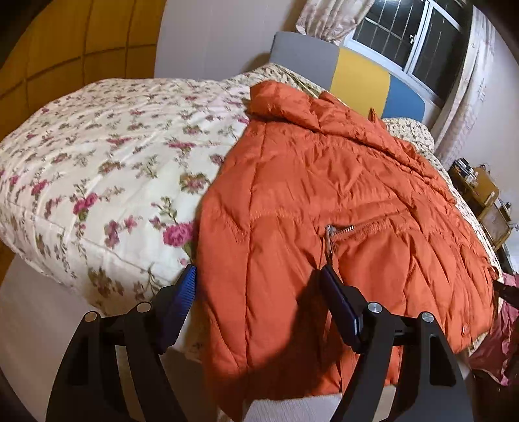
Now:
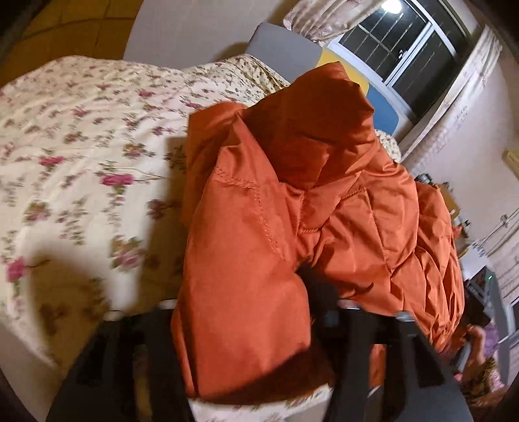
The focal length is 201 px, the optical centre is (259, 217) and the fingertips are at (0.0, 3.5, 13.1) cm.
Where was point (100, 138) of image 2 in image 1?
[160, 125]
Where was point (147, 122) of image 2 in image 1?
[198, 114]
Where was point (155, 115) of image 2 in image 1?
[204, 109]
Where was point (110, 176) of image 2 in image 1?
[175, 144]
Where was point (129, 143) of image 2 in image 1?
[187, 126]
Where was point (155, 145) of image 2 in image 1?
[209, 126]
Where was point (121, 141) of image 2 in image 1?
[180, 125]
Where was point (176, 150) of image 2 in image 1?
[228, 128]
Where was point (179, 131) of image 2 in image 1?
[227, 118]
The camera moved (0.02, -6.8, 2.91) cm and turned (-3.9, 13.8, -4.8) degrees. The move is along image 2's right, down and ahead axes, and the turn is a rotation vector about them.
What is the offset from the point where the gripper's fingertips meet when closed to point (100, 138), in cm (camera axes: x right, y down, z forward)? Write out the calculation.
In image 1: (160, 125)
Lens distortion: large, but it mostly cancels out here
With the camera's turn undone = (160, 125) rotated by (3.9, -13.8, 4.8) degrees = (96, 78)
Parallax in y = 78 - 138 = -60 px
Pixels from centre = 78 - 217 = -139 px
Depth = (focal length · move down - pixels from centre · move ahead) / parallax = (201 · (-6.8) - (-139) · 2.91) / (-60) = (-1366.8 - (-404.49)) / (-60) = -962.31 / (-60) = 16.0 cm
Right of the camera ≈ -18.1 cm
Down from the camera ≈ -8.9 cm
Offset = (right, down, depth) - fingertips = (-18.1, -8.9, 16.0) - (0.0, 3.5, 13.1) = (-18.1, -12.4, 2.9) cm
If I closed now, would that point be between the fingertips? no
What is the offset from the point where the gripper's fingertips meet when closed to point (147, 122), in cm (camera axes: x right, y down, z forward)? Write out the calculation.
In image 1: (198, 114)
Lens distortion: large, but it mostly cancels out here
With the camera's turn undone = (198, 114) rotated by (3.9, -13.8, 4.8) degrees = (147, 76)
Parallax in y = 76 - 122 = -46 px
Pixels from centre = 76 - 217 = -141 px
Depth = (focal length · move down - pixels from centre · move ahead) / parallax = (201 · (-6.8) - (-141) · 2.91) / (-46) = (-1366.8 - (-410.31)) / (-46) = -956.49 / (-46) = 20.8 cm
Right of the camera ≈ -14.4 cm
Down from the camera ≈ -12.1 cm
Offset = (right, down, depth) - fingertips = (-14.4, -12.1, 20.8) - (0.0, 3.5, 13.1) = (-14.4, -15.6, 7.7) cm
If I closed now, would that point be between the fingertips? no
